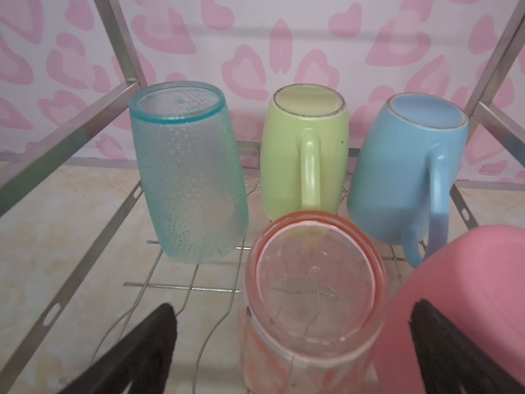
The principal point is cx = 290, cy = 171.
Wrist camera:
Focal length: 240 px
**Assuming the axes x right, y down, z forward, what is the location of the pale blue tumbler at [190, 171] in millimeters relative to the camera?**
(-64, -4, 154)

